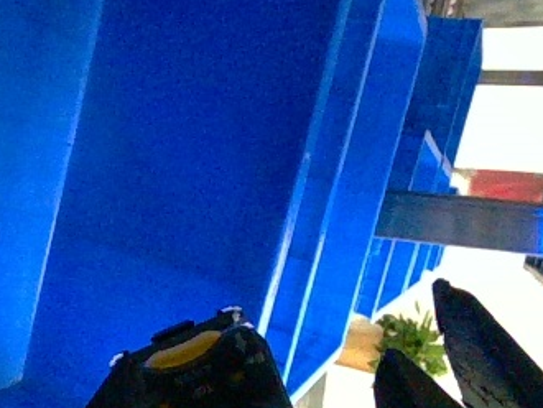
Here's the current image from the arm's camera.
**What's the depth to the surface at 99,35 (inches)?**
Roughly 17.4 in.

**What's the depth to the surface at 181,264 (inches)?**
Roughly 16.7 in.

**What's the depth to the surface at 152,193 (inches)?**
Roughly 16.9 in.

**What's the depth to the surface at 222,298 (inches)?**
Roughly 16.4 in.

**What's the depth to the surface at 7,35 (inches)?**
Roughly 14.6 in.

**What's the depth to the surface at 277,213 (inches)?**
Roughly 16.2 in.

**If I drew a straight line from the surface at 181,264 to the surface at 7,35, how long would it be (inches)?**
Roughly 6.9 in.

